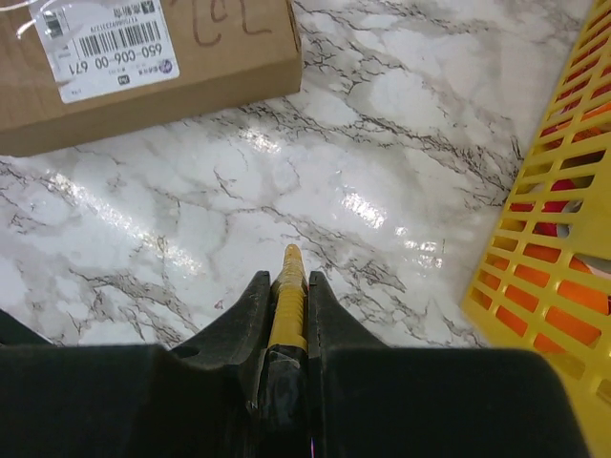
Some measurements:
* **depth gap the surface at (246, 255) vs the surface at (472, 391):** 27.6 cm.
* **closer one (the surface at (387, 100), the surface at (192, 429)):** The surface at (192, 429).
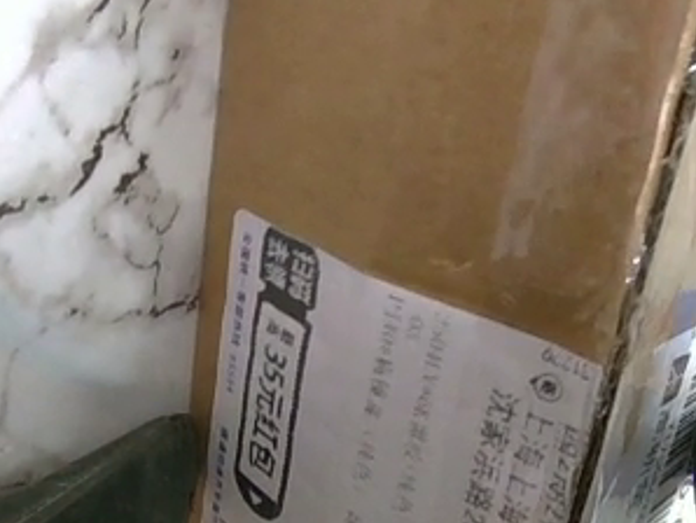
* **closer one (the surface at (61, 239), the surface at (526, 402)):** The surface at (526, 402).
